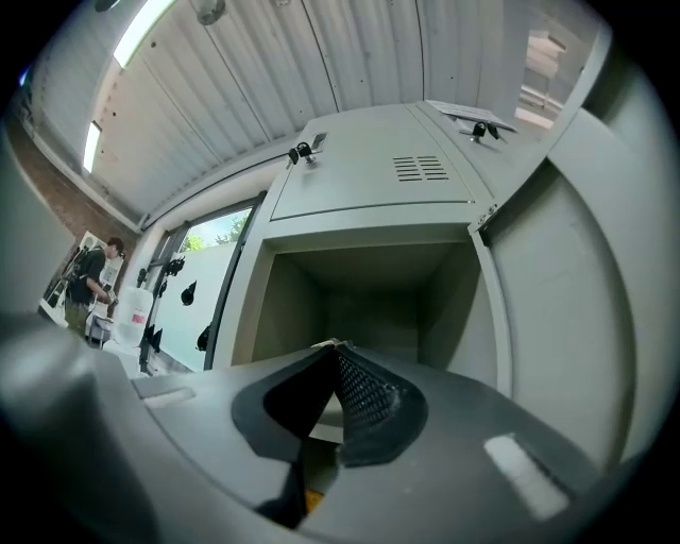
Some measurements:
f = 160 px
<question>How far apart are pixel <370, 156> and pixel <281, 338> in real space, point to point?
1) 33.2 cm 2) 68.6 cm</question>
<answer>1) 33.2 cm</answer>
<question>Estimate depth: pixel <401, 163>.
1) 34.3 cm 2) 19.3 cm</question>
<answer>2) 19.3 cm</answer>
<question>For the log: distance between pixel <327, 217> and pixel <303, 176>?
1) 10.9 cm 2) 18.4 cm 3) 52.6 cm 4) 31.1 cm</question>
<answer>1) 10.9 cm</answer>
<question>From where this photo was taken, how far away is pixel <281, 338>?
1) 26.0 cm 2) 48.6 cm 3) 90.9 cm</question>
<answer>1) 26.0 cm</answer>
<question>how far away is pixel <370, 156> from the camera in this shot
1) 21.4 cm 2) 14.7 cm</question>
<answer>1) 21.4 cm</answer>
